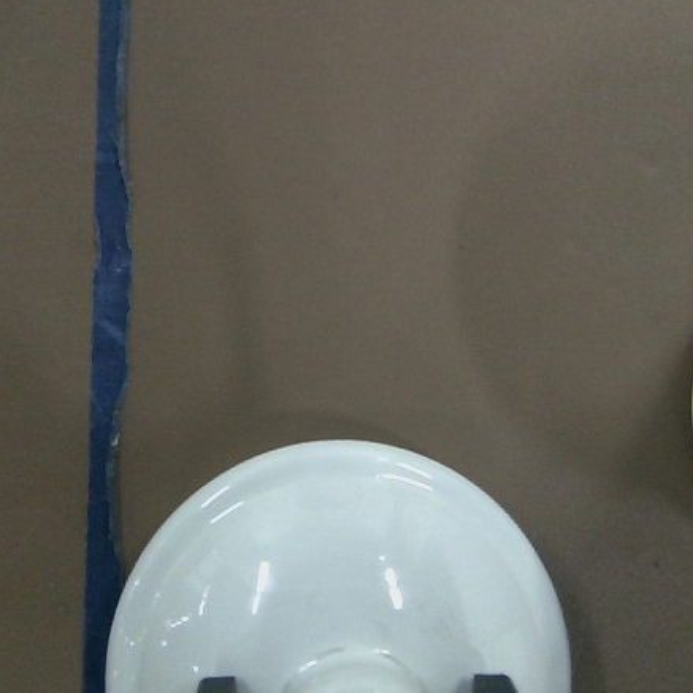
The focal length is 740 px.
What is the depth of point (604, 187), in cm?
19.3
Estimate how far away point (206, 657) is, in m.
0.16
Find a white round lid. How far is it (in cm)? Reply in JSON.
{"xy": [332, 566], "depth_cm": 16.6}
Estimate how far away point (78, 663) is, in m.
0.18
